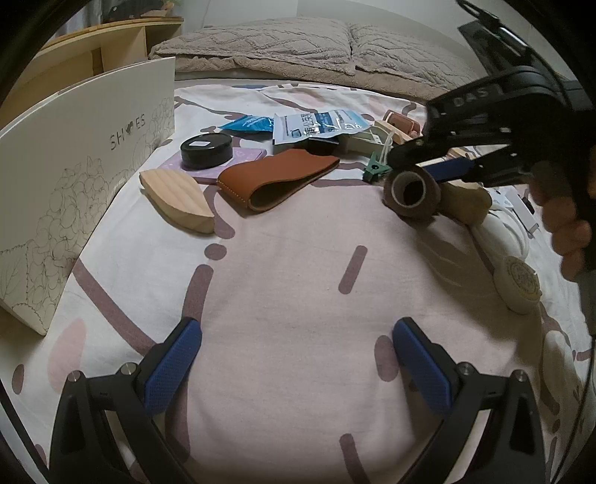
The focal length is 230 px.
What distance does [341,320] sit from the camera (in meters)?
0.102

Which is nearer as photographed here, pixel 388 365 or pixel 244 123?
pixel 388 365

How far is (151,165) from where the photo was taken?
166 millimetres

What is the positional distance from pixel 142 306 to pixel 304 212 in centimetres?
10.9

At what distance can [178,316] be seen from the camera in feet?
0.309

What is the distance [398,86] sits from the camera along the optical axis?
0.508 metres

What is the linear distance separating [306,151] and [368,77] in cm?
57.9

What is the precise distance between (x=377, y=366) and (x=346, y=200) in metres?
0.111

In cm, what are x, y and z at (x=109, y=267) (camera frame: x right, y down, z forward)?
(-10.9, 0.7, 10.1)

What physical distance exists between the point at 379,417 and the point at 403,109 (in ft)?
1.290

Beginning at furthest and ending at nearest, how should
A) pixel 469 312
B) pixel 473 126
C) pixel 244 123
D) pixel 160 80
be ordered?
pixel 244 123 → pixel 160 80 → pixel 469 312 → pixel 473 126

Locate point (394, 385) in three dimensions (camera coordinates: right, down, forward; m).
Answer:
(0.044, 0.058, 0.083)

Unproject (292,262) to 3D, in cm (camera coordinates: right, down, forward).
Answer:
(-0.2, 0.4, 12.0)

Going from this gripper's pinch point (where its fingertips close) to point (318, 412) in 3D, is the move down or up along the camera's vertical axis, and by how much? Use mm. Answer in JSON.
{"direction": "down", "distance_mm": 28}

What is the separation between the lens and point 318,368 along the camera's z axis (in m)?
0.088

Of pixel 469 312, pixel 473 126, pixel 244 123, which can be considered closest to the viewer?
pixel 473 126

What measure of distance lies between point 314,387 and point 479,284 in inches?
5.14

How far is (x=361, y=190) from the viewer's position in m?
0.167

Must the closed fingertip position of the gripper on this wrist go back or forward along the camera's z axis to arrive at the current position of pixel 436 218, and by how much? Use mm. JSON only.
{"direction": "forward", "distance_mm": 25}

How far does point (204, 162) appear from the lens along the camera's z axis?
16.1 cm

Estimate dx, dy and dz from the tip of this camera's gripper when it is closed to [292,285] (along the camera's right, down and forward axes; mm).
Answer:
(-2, -20, -19)

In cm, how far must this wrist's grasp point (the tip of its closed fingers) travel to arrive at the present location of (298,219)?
5.7

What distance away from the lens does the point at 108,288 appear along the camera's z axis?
0.093 meters

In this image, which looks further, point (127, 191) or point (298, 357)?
point (127, 191)

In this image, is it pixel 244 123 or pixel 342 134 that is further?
pixel 244 123

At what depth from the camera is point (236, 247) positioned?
0.122m

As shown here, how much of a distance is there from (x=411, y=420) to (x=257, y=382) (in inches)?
2.79
